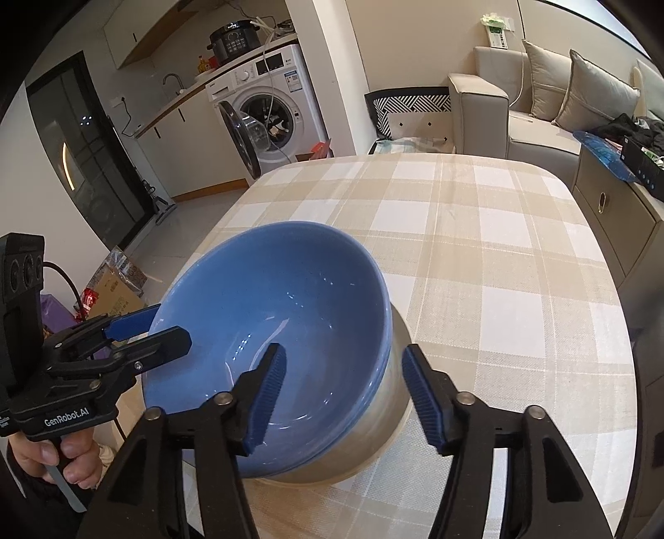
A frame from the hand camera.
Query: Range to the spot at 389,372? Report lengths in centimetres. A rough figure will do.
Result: 19cm
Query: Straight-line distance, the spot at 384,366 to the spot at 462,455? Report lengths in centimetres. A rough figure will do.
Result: 5cm
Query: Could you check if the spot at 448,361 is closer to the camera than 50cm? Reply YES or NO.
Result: YES
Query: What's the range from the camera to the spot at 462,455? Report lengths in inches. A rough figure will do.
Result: 2in
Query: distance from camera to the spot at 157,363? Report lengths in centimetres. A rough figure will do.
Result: 11cm
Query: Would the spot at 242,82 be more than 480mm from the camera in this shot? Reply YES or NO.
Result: YES
